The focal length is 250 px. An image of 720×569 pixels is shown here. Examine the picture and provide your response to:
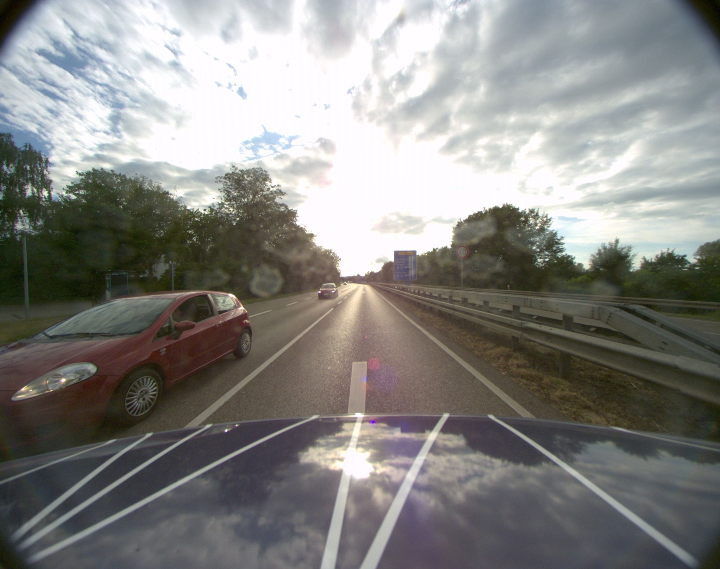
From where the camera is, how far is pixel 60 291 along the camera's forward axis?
76.2 feet

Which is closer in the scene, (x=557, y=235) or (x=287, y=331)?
(x=287, y=331)

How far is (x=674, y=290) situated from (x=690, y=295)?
1.62 meters

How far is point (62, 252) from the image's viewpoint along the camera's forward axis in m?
24.2

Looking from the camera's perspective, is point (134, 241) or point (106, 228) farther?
point (134, 241)

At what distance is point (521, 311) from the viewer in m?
4.59

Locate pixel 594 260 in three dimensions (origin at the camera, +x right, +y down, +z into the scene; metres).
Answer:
(29.40, -3.40, 31.83)

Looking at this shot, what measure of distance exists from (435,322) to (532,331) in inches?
187

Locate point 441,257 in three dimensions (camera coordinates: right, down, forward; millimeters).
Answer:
(17503, -6451, 55085)

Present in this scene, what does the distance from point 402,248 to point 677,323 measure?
67.1ft

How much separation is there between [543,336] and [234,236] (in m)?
36.8

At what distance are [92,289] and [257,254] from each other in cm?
1612

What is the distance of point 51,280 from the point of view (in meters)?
22.5

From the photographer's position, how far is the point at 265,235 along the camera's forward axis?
35427 mm

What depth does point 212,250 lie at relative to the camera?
165ft

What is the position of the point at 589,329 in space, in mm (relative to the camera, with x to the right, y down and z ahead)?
(2905, 542, 3227)

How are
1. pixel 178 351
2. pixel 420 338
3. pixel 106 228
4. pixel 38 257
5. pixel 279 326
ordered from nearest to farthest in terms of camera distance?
1. pixel 178 351
2. pixel 420 338
3. pixel 279 326
4. pixel 38 257
5. pixel 106 228

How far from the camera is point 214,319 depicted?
4650 millimetres

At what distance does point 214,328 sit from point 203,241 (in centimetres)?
5247

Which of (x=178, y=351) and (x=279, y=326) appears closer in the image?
(x=178, y=351)

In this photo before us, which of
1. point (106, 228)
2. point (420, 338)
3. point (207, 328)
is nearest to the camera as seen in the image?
point (207, 328)

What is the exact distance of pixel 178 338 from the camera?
3365 millimetres

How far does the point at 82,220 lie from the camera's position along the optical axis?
2506cm
